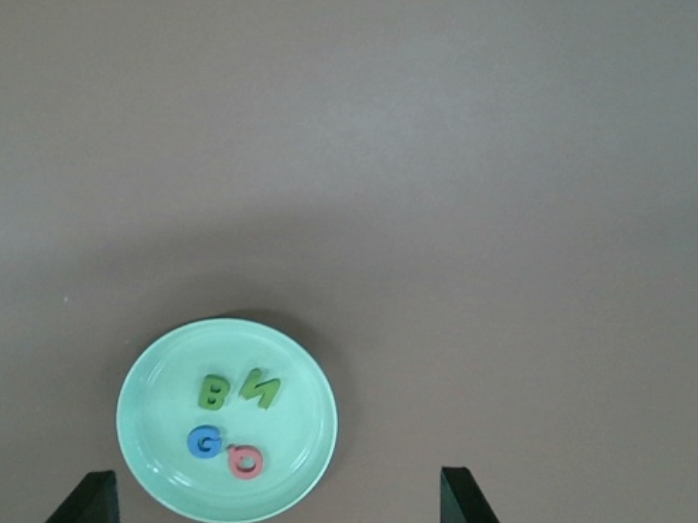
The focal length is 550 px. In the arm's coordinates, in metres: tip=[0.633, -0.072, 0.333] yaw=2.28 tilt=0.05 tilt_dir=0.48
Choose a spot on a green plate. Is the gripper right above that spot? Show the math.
Green plate: at (232, 376)
Where the gripper would land: (303, 285)
Gap right in the image ≈ -0.067 m
Gap up in the image ≈ -0.085 m
Image right, in the arm's axes = (cos(yaw), sin(yaw)) = (cos(2.28), sin(2.28)) = (-0.651, 0.759)
Image up, in the arm's axes = (-sin(yaw), cos(yaw)) = (-0.759, -0.651)
Move = gap right × image right + gap up × image up = -0.067 × (-0.651, 0.759) + (-0.085) × (-0.759, -0.651) = (0.108, 0.004) m
New position = tip + move = (0.633, -0.072) + (0.108, 0.004) = (0.741, -0.068) m
Distance to move = √(0.108² + 0.004²) = 0.108 m
Lined up (within 0.02 m)? 0.108 ≥ 0.02, so no
